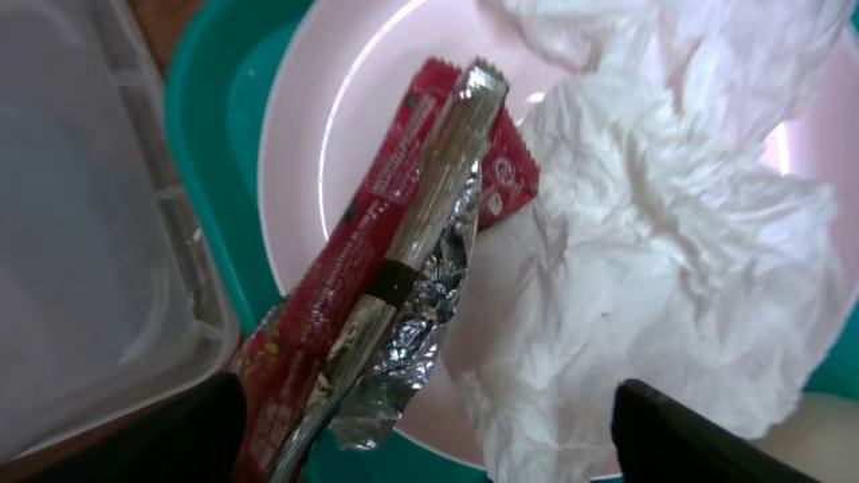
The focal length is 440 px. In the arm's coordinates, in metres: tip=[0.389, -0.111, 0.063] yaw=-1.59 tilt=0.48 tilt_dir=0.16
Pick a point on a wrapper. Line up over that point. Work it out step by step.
Wrapper: at (404, 270)
Going straight down, the gripper lands at: (436, 363)
Gap right in the image ≈ -0.008 m
Gap up in the image ≈ 0.027 m
Image right, in the arm's axes = (cos(yaw), sin(yaw)) = (cos(-1.59), sin(-1.59)) = (-0.019, -1.000)
Image up, in the arm's axes = (-sin(yaw), cos(yaw)) = (1.000, -0.019)
Move = gap right × image right + gap up × image up = -0.008 × (-0.019, -1.000) + 0.027 × (1.000, -0.019) = (0.027, 0.007) m
New position = tip + move = (0.389, -0.111) + (0.027, 0.007) = (0.416, -0.104) m
Distance to move = √(0.027² + 0.007²) = 0.028 m
Already lined up (within 0.02 m)? 0.028 ≥ 0.02, so no
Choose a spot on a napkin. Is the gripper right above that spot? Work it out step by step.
Napkin: at (644, 255)
Going straight down, the gripper lands at: (436, 363)
Gap right in the image ≈ 0.069 m
Gap up in the image ≈ 0.030 m
Image right, in the arm's axes = (cos(yaw), sin(yaw)) = (cos(-1.59), sin(-1.59)) = (-0.019, -1.000)
Image up, in the arm's axes = (-sin(yaw), cos(yaw)) = (1.000, -0.019)
Move = gap right × image right + gap up × image up = 0.069 × (-0.019, -1.000) + 0.030 × (1.000, -0.019) = (0.029, -0.070) m
New position = tip + move = (0.389, -0.111) + (0.029, -0.070) = (0.418, -0.181) m
Distance to move = √(0.029² + (-0.070)²) = 0.076 m
Lined up (within 0.02 m)? 0.076 ≥ 0.02, so no
